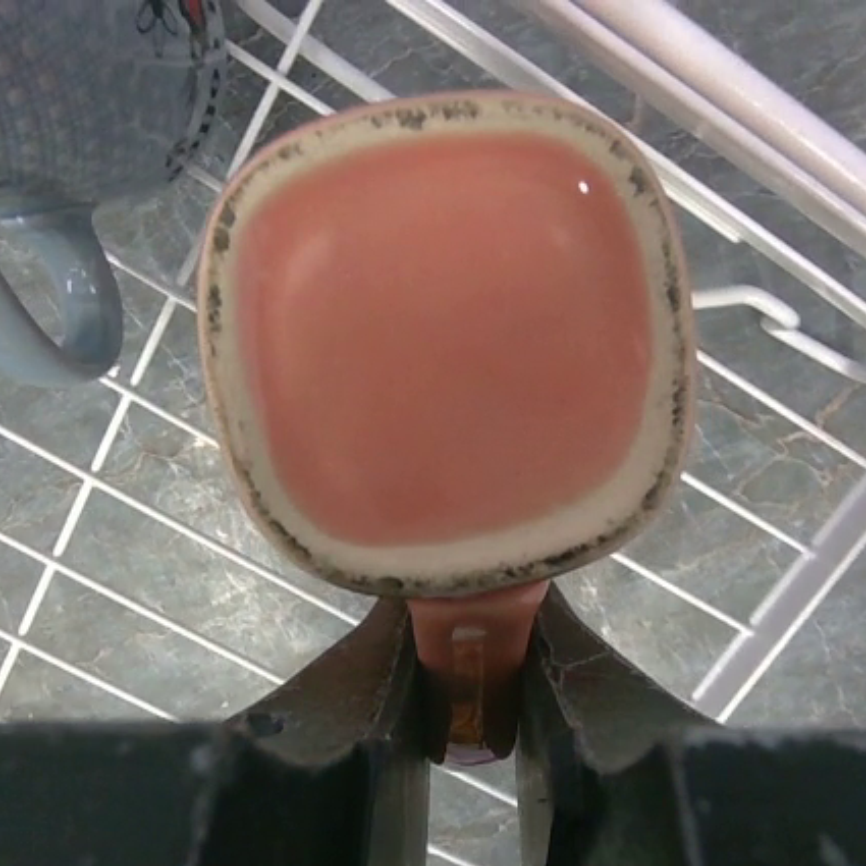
> How wide do my fingers need to spread to hold the mug @ (445,310)? Tell me briefly.
Just about 4.2 cm.
> Give the depth of the mug @ (445,310) relative to the camera. Answer in a sentence.
It's roughly 6.6 cm from the lens.
